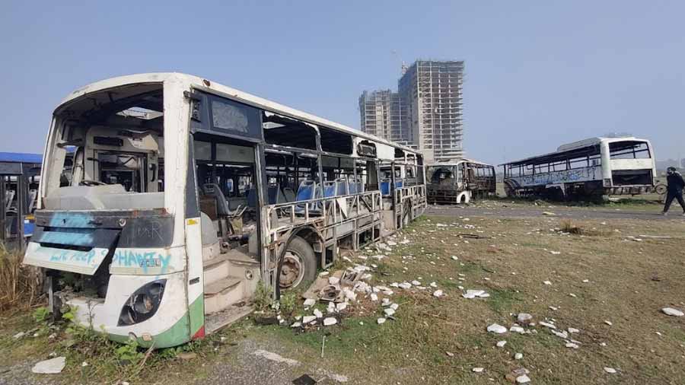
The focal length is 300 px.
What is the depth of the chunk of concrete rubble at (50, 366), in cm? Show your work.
Edges: (31, 370), (65, 363)
True span ~ 28.9 cm
Apparent span = sqrt((65 - 31)**2 + (370 - 363)**2) = 35 px
Depth = focal length * true span / apparent span = 300 * 28.9 / 35 = 247.7 cm
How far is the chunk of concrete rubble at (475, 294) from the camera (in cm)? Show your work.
Edges: (461, 295), (489, 295)
True span ~ 37.4 cm
Apparent span = 489 - 461 = 28 px
Depth = focal length * true span / apparent span = 300 * 37.4 / 28 = 400.7 cm
